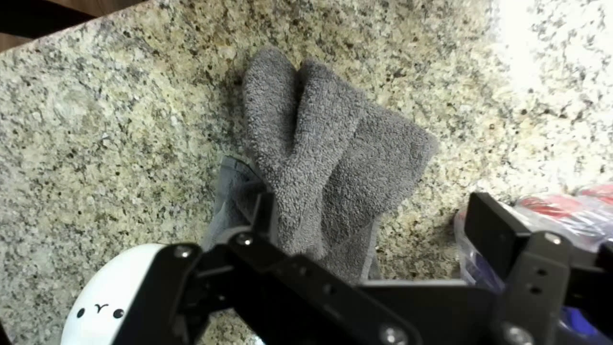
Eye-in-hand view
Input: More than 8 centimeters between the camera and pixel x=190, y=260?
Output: yes
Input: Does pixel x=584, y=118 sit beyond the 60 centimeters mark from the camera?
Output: no
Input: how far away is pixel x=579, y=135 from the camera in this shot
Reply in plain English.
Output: Its depth is about 40 centimeters.
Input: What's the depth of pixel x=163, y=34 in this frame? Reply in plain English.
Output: It's roughly 40 centimeters from the lens.
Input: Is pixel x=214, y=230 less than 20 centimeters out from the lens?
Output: no
